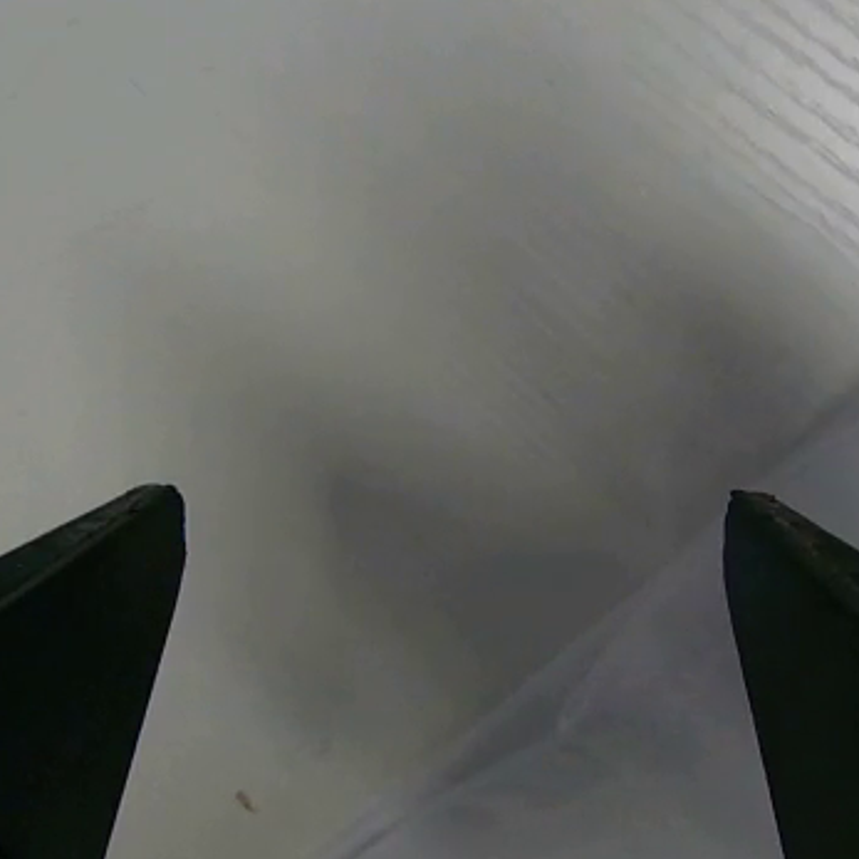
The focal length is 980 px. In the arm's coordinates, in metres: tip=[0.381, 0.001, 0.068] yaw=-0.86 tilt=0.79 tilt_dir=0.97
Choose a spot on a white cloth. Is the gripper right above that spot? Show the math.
White cloth: at (677, 753)
Going straight down, the gripper lands at: (528, 448)
Error right in the picture ≈ 0.033 m
Error up in the picture ≈ -0.065 m
Picture right, in the arm's axes = (cos(yaw), sin(yaw)) = (cos(-0.86), sin(-0.86)) = (0.652, -0.758)
Picture up, in the arm's axes = (-sin(yaw), cos(yaw)) = (0.758, 0.652)
Move = error right × picture right + error up × picture up = 0.033 × (0.652, -0.758) + (-0.065) × (0.758, 0.652) = (-0.028, -0.067) m
Target = tip + move = (0.381, 0.001) + (-0.028, -0.067) = (0.353, -0.066) m
Length of the move = √((-0.028)² + (-0.067)²) = 0.073 m
Lined up (within 0.02 m)? 0.073 ≥ 0.02, so no
